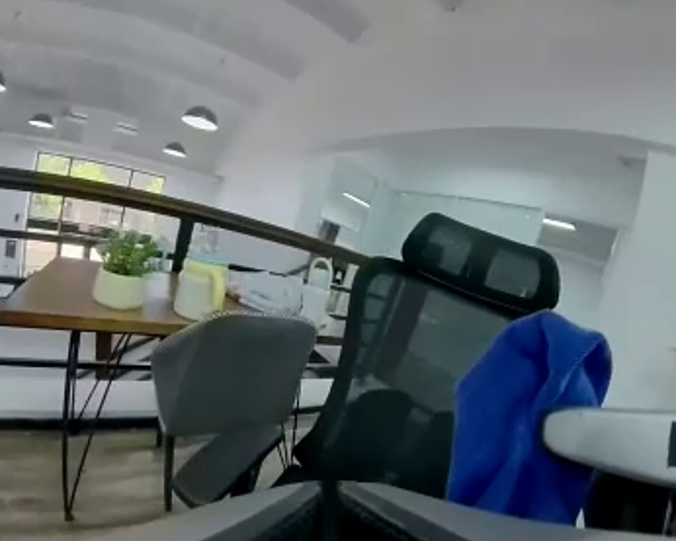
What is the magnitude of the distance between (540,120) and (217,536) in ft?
7.60

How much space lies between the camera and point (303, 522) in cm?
7.2

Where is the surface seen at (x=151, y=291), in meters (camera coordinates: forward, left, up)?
(0.763, 0.533, -0.042)

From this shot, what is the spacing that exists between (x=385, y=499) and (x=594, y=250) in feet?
13.40

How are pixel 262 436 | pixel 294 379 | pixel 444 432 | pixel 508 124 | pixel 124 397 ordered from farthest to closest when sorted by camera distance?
pixel 508 124 → pixel 124 397 → pixel 294 379 → pixel 444 432 → pixel 262 436

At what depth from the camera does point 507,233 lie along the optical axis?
3490 mm

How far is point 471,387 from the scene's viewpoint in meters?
0.14

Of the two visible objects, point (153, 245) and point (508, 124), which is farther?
point (508, 124)

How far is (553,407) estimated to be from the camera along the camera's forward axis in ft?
0.35

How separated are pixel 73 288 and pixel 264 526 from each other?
853 mm

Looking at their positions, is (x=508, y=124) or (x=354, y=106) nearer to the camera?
(x=508, y=124)

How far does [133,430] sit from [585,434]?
1.54 m

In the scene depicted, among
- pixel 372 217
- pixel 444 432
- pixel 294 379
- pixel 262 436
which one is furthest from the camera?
pixel 372 217

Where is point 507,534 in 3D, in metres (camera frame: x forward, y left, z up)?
(0.049, -0.044, -0.063)

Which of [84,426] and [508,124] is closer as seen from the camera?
[84,426]

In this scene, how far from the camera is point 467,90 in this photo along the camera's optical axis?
6.872ft

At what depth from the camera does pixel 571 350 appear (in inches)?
4.25

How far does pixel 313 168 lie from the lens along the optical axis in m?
3.94

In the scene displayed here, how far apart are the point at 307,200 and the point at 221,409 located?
3.54m

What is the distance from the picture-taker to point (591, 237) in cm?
292.3

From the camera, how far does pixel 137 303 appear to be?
24.53 inches

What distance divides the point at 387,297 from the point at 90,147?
612.0cm

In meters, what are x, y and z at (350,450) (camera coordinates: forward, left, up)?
(0.599, -0.033, -0.414)
